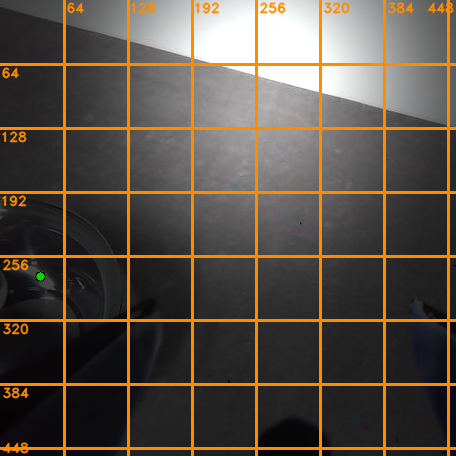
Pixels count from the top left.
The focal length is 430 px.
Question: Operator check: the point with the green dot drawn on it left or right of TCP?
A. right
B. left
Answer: B

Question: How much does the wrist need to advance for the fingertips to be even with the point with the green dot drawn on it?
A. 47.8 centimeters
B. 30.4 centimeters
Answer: B

